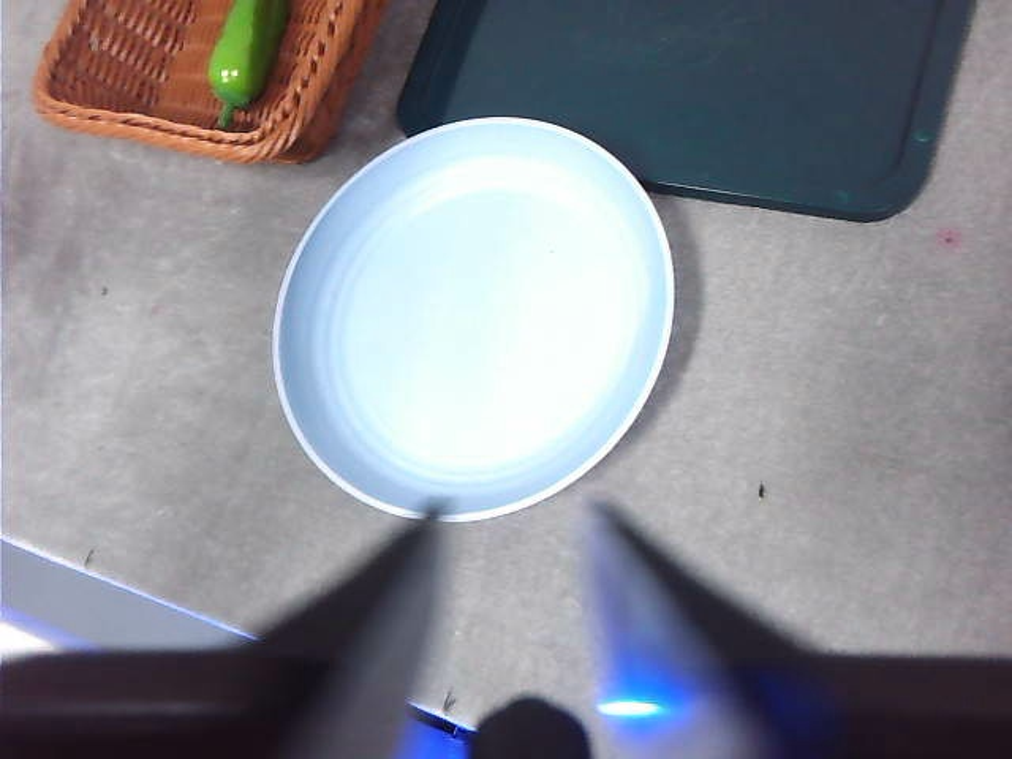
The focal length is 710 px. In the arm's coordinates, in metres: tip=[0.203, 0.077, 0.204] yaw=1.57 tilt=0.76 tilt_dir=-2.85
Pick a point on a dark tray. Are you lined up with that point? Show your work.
Dark tray: pixel (696, 95)
Spot straight below the gripper: (642, 601)
Error right in the picture ≈ 0.041 m
Error up in the picture ≈ 0.237 m
Picture right, in the arm's axes = (cos(yaw), sin(yaw)) = (cos(1.57), sin(1.57)) = (0.001, 1.000)
Picture up, in the arm's axes = (-sin(yaw), cos(yaw)) = (-1.000, 0.001)
Move = error right × picture right + error up × picture up = 0.041 × (0.001, 1.000) + 0.237 × (-1.000, 0.001) = (-0.237, 0.041) m
Target = tip + move = (0.203, 0.077) + (-0.237, 0.041) = (-0.034, 0.118) m
Distance to move = √((-0.237)² + 0.041²) = 0.241 m
Lined up (within 0.02 m)? 0.241 ≥ 0.02, so no
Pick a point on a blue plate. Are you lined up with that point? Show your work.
Blue plate: pixel (476, 317)
Spot straight below the gripper: (642, 601)
Error right in the picture ≈ -0.075 m
Error up in the picture ≈ 0.138 m
Picture right, in the arm's axes = (cos(yaw), sin(yaw)) = (cos(1.57), sin(1.57)) = (0.001, 1.000)
Picture up, in the arm's axes = (-sin(yaw), cos(yaw)) = (-1.000, 0.001)
Move = error right × picture right + error up × picture up = -0.075 × (0.001, 1.000) + 0.138 × (-1.000, 0.001) = (-0.138, -0.075) m
Target = tip + move = (0.203, 0.077) + (-0.138, -0.075) = (0.065, 0.002) m
Distance to move = √((-0.138)² + (-0.075)²) = 0.157 m
Lined up (within 0.02 m)? 0.157 ≥ 0.02, so no
